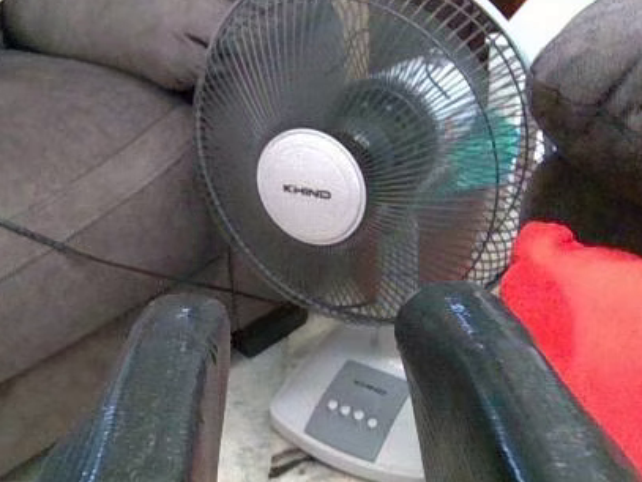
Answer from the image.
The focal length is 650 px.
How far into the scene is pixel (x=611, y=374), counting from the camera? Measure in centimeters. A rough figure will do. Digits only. 28
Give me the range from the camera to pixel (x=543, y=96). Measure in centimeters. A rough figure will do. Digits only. 35
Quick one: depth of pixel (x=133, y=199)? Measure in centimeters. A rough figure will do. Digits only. 61
